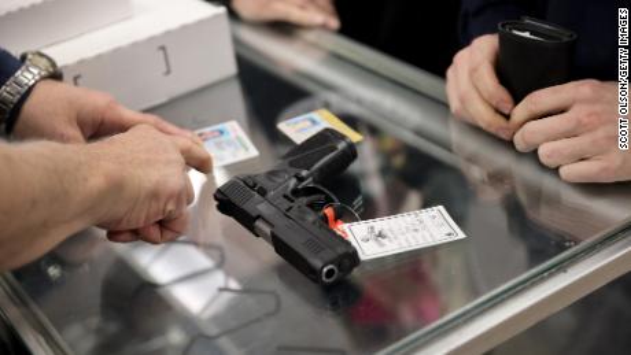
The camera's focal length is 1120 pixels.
* **est. length of the small white card at [402, 232]:** 9 cm
* **direct distance the small white card at [402, 232]–the black handgun at [296, 206]:** 9 cm
* **the small white card at [402, 232] camera distance:** 88 cm
